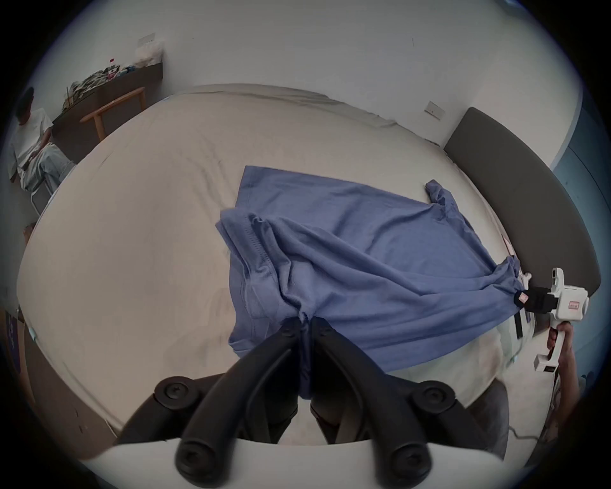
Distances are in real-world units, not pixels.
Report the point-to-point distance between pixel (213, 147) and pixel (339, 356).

About 435 millimetres

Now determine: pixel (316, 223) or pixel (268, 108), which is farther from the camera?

Pixel (268, 108)

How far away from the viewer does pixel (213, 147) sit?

About 332 millimetres

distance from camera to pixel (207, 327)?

About 157 millimetres

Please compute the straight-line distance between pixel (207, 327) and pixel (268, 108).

About 724 millimetres

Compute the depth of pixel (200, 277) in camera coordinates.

About 184 millimetres

